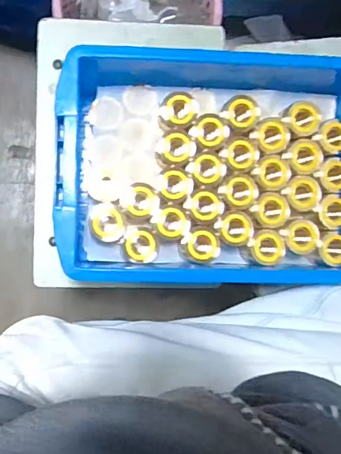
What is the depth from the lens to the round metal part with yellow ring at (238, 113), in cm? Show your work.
Edge pixels: (228, 124), (255, 101)
Real span across the view ≈ 4.1 cm
Span in the image = √((255 − 228)² + (124 − 101)²) = 35 px
Focal length ≈ 450 px
Distance = focal length × real span ÷ span in the image = 450 × 4.1 ÷ 35 = 52.7 cm
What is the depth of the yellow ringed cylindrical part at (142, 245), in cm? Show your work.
Edge pixels: (139, 228), (139, 263)
Real span across the view ≈ 3.9 cm
Span in the image = 263 − 228 = 35 px
Distance = focal length × real span ÷ span in the image = 450 × 3.9 ÷ 35 = 50.1 cm
